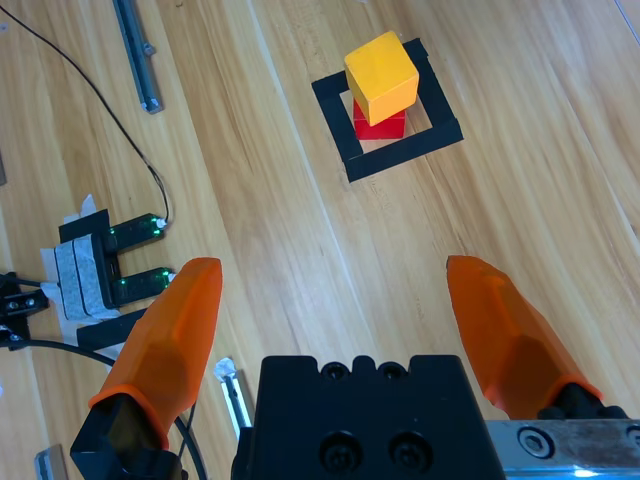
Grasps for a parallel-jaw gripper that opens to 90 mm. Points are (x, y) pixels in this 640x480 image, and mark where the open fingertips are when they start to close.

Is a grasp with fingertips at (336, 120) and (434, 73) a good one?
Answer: Yes

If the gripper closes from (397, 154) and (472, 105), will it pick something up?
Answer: No

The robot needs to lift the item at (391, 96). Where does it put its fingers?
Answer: [[340, 108], [424, 75]]

